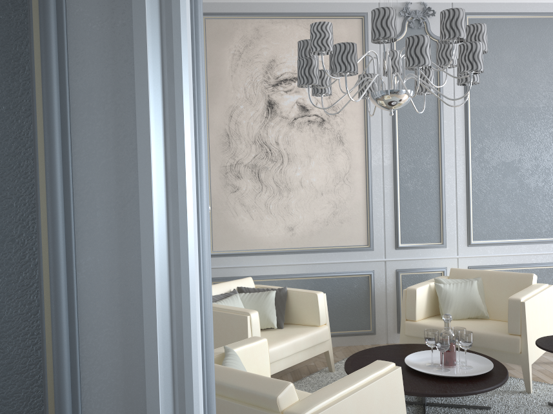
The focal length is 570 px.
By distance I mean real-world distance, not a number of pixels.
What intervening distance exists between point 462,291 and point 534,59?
6.62 feet

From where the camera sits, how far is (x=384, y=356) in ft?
11.2

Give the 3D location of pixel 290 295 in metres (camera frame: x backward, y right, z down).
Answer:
(-3.90, 0.09, 0.60)

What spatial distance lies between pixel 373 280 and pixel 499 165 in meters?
1.37

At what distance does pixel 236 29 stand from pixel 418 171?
178 cm

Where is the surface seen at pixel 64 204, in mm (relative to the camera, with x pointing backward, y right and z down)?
(-690, -256, -4)

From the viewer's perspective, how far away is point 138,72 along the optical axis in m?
0.69

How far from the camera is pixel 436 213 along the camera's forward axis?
4.52 m

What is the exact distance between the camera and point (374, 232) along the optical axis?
4.47 metres

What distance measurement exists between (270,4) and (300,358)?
2.60 m

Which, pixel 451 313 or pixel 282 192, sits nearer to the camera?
pixel 451 313

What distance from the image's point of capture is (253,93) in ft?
14.2

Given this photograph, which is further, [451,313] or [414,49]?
[451,313]

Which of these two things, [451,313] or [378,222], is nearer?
[451,313]

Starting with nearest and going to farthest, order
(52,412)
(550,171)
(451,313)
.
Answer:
(52,412)
(451,313)
(550,171)

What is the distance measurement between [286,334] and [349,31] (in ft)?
7.70

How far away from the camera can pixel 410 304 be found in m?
3.84

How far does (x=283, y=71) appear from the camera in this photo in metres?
4.36

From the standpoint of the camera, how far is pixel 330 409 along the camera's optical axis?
188cm

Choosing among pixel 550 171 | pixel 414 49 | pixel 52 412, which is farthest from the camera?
pixel 550 171

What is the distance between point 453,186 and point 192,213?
409 cm

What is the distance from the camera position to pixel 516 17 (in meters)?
4.53

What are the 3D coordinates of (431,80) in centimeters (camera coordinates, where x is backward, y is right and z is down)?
(-335, 91, -74)
